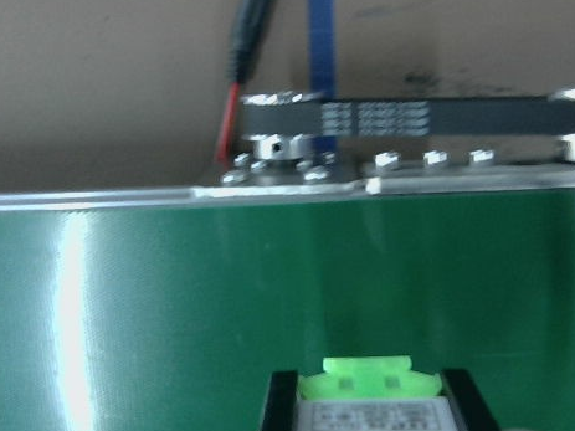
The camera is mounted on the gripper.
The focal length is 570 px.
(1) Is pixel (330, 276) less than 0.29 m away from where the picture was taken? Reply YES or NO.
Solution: YES.
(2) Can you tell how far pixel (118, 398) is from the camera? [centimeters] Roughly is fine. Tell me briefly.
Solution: The distance between the lens and pixel (118, 398) is 20 cm.
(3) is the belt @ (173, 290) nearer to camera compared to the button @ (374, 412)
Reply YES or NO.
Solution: NO.
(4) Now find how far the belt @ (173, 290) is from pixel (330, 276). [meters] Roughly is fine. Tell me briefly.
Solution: Measured in 3D, the distance from pixel (330, 276) to the belt @ (173, 290) is 0.05 m.
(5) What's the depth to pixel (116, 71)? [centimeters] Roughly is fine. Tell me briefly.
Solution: The depth of pixel (116, 71) is 24 cm.
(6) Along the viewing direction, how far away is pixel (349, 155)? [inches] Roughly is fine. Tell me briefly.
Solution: Pixel (349, 155) sits 9 in from the camera.
